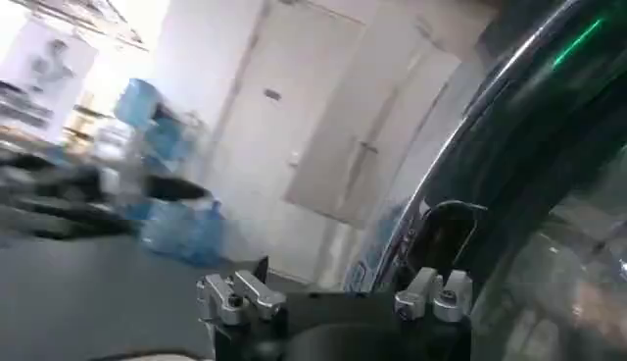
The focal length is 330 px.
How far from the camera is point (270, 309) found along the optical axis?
13.4 centimetres

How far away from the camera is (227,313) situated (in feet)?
0.432

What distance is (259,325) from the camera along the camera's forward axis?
13.2 cm

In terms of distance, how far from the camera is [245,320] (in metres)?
0.134
